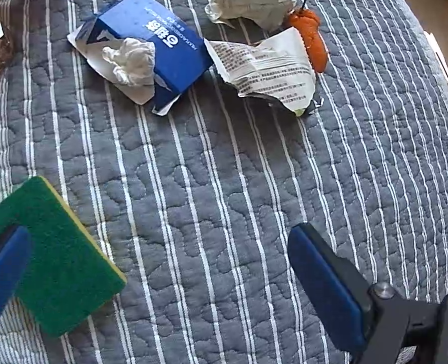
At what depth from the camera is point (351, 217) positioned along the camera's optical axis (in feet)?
0.824

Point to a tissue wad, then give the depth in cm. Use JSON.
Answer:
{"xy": [132, 60], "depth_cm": 19.4}

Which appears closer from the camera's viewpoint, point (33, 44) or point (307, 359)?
point (33, 44)

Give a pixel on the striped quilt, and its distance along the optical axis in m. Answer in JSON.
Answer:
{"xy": [222, 200], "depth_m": 0.221}

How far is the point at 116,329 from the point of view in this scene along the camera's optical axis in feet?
0.607

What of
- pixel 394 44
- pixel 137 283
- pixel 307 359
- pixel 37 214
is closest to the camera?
pixel 37 214

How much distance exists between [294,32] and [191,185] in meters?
0.149

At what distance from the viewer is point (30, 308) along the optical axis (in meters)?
0.144

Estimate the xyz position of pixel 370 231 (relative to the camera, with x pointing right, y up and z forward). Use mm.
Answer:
(134, -47, 255)

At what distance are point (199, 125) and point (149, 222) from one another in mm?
80

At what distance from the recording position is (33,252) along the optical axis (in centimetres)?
15.0

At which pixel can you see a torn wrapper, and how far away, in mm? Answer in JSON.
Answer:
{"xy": [272, 65], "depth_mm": 212}

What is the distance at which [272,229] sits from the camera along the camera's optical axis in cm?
22.8

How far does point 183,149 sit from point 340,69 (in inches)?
7.17

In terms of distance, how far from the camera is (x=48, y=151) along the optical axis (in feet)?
0.617

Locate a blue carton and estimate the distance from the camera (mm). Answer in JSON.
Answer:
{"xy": [167, 46], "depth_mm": 205}

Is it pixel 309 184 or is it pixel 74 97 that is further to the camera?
pixel 309 184

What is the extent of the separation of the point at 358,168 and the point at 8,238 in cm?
26.5

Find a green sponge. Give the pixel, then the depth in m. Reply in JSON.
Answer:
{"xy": [57, 255], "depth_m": 0.154}

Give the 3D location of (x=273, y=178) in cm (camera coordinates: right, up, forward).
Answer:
(3.8, 0.3, 23.5)

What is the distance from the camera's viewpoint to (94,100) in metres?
0.204

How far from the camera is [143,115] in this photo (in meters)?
0.215
